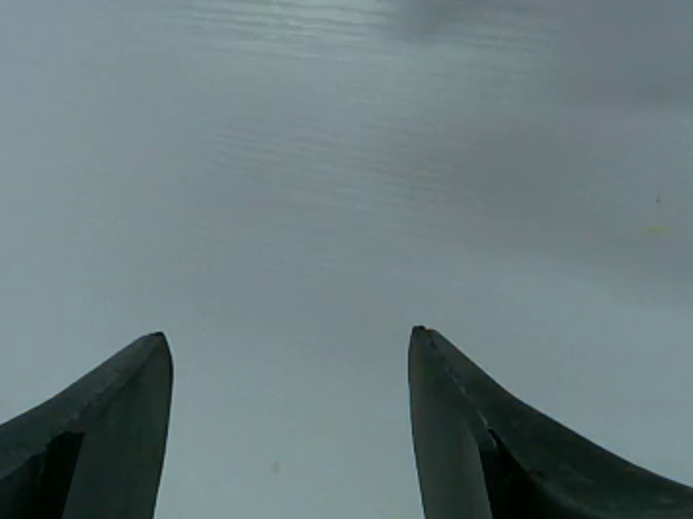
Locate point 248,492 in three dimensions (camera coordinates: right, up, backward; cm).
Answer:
(-4.3, -10.3, -33.9)

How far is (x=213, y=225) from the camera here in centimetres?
24.1

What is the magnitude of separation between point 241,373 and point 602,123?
0.163 meters

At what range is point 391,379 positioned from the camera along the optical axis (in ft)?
0.848

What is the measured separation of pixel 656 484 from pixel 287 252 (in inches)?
6.67

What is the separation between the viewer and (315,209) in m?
0.223

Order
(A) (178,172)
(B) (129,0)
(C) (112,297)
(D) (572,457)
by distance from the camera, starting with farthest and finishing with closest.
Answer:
1. (C) (112,297)
2. (A) (178,172)
3. (B) (129,0)
4. (D) (572,457)

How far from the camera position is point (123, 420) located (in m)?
0.109

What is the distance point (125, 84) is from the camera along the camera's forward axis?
0.217 metres

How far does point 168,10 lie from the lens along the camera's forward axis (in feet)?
0.645

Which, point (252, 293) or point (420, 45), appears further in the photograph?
point (252, 293)

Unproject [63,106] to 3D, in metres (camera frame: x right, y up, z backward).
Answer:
(-0.086, 0.047, -0.230)

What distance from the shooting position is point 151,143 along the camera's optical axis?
22.8 cm

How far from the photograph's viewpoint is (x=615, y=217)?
7.56 inches

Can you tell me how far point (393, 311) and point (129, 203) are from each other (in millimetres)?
91

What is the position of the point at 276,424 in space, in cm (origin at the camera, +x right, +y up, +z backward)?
(-2.7, -6.3, -29.8)

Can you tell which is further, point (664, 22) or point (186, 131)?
point (186, 131)

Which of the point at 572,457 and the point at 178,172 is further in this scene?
the point at 178,172

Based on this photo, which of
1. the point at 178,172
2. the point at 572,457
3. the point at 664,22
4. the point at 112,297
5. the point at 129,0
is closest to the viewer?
the point at 572,457

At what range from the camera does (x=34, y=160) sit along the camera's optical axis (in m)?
0.250

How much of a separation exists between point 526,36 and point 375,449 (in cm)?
16.9

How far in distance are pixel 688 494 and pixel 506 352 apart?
0.523 feet

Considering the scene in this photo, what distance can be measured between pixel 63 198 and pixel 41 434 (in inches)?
7.07
